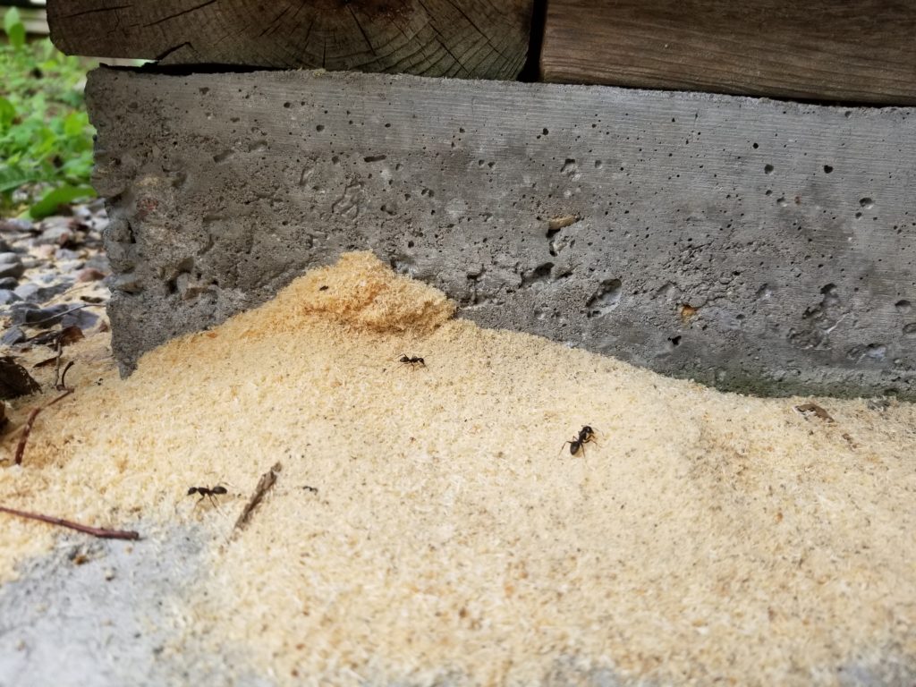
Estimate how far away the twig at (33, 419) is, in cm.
22.9
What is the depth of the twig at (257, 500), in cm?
19.0
